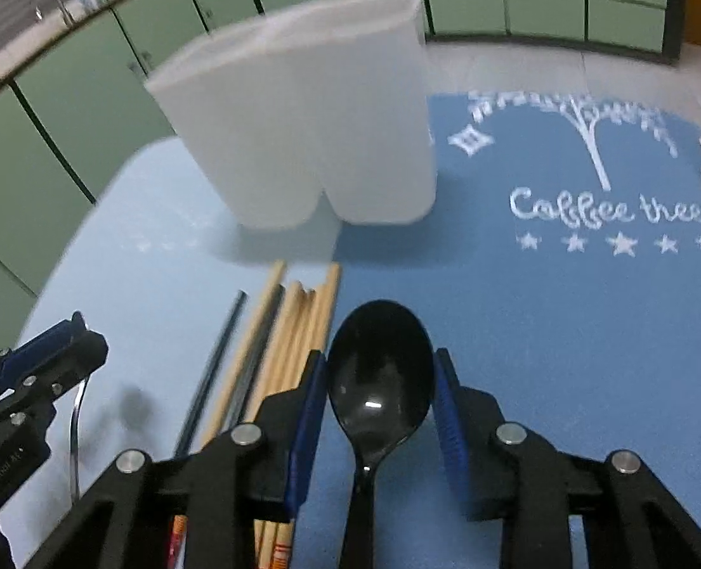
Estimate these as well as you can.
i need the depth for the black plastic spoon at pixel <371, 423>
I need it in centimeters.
10.4 centimeters.
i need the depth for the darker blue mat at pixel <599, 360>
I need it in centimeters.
14.7 centimeters.
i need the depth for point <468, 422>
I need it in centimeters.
8.5 centimeters.
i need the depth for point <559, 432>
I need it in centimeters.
13.6 centimeters.
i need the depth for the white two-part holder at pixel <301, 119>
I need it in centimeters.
18.0 centimeters.
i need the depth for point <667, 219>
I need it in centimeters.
17.3 centimeters.
